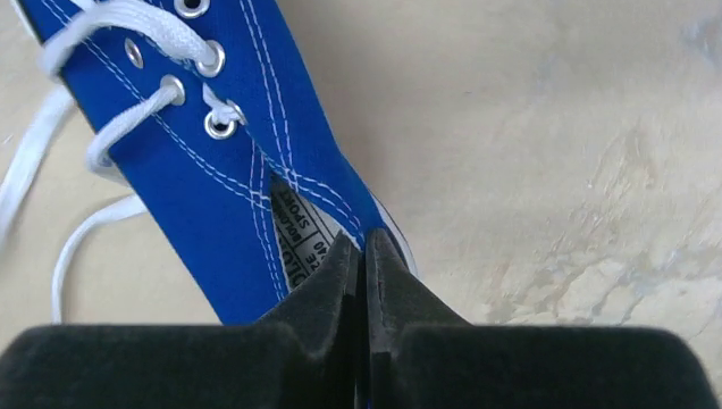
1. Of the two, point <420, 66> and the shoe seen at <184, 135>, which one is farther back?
Point <420, 66>.
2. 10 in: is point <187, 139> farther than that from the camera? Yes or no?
No.
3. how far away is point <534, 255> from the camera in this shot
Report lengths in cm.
Approximately 25.8 cm.
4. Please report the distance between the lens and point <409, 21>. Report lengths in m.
Approximately 0.210 m.
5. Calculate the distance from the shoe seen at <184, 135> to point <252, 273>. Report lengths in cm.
Approximately 5.0 cm.
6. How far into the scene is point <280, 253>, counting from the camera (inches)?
Approximately 6.4 in.
